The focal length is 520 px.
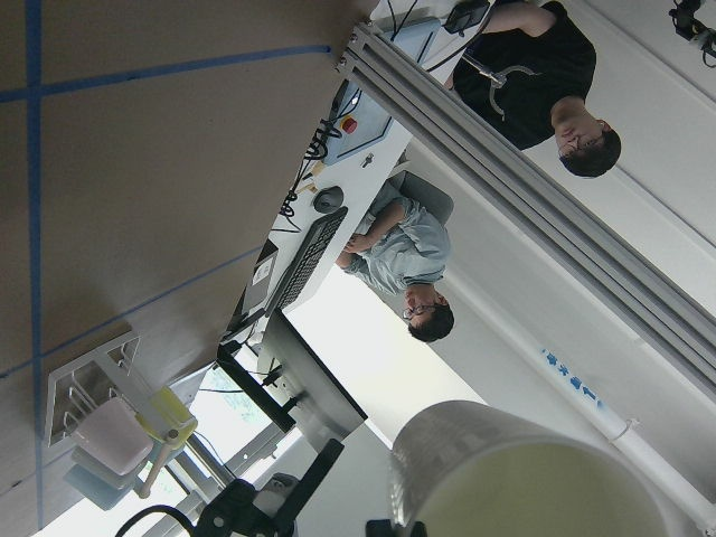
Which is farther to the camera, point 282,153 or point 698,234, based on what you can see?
point 698,234

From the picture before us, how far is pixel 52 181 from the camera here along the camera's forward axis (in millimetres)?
451

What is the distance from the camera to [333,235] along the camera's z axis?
59.25 inches

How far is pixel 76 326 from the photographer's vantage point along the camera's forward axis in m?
0.66

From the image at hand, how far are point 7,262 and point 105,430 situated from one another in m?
0.30

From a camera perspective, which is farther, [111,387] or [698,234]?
[698,234]

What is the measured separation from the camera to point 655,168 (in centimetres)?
222.4

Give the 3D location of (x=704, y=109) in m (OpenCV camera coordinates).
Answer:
(1.363, -0.641, 2.040)

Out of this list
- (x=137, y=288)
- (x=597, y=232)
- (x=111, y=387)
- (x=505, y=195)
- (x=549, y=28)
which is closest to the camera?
(x=597, y=232)

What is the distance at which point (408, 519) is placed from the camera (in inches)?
7.08

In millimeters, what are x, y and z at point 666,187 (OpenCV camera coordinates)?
(1321, -361, 2227)

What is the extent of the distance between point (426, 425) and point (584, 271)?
1.349 feet

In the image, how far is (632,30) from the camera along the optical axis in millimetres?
2075

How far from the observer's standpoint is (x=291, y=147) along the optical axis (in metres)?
0.73

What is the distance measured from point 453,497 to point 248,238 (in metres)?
0.68

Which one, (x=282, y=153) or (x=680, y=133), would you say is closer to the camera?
(x=282, y=153)

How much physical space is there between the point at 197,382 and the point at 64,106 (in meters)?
0.94

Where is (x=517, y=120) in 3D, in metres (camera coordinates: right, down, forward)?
(0.584, -0.556, 1.913)

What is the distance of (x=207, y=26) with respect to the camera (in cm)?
45.5

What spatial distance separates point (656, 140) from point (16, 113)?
7.825ft

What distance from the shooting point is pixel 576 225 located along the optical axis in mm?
557

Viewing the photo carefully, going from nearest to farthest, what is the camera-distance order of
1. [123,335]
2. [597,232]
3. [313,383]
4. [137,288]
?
[597,232] → [137,288] → [123,335] → [313,383]

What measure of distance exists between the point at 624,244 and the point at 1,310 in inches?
25.49
